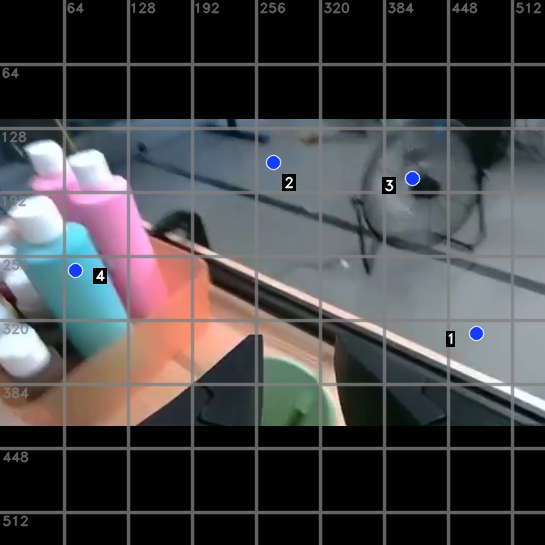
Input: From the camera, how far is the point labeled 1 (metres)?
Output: 1.41 m
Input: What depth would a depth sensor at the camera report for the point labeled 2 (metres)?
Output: 2.72 m
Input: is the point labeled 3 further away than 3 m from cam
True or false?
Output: false
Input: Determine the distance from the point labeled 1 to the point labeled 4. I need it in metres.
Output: 1.48 m
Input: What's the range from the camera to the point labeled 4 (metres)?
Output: 0.26 m
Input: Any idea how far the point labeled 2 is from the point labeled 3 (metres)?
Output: 1.35 m
